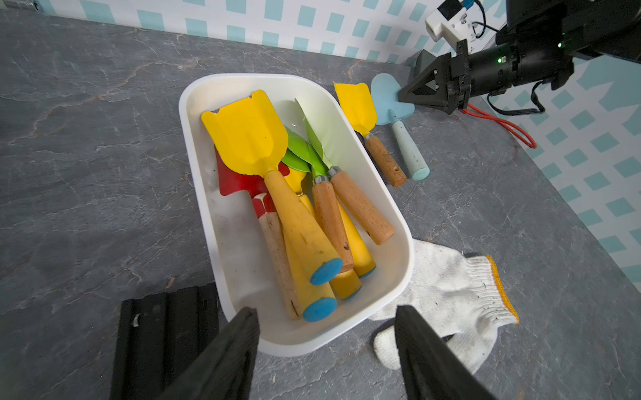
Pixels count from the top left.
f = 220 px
The object referred to as the white storage box located at <241, 264> is roughly 24.4 cm long.
The span of the white storage box located at <241, 264> from edge to edge is 16.2 cm.
